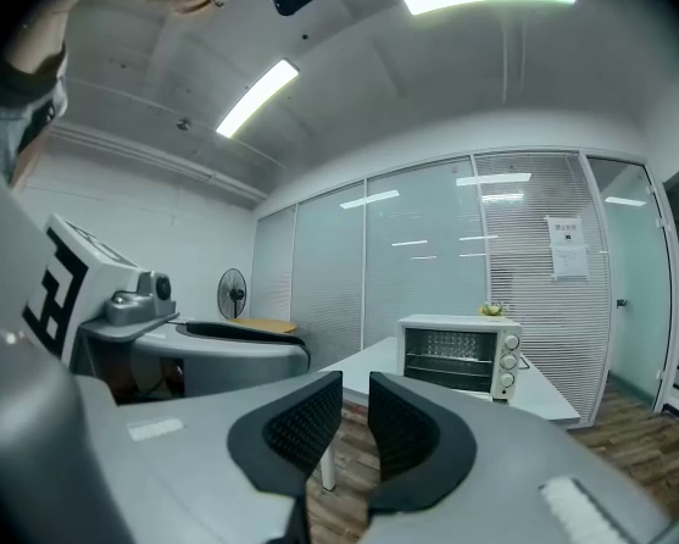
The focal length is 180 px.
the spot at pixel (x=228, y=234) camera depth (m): 2.98
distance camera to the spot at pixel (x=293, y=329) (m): 1.90
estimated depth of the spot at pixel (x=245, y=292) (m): 2.96
